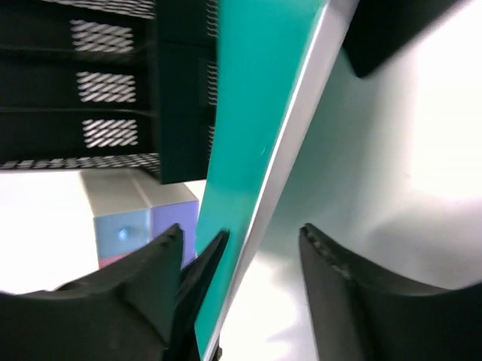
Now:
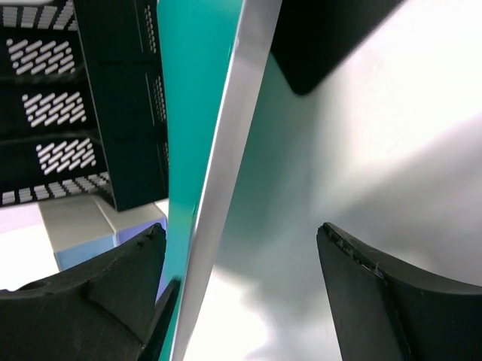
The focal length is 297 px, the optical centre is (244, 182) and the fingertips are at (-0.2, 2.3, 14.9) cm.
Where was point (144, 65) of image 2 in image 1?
[199, 50]
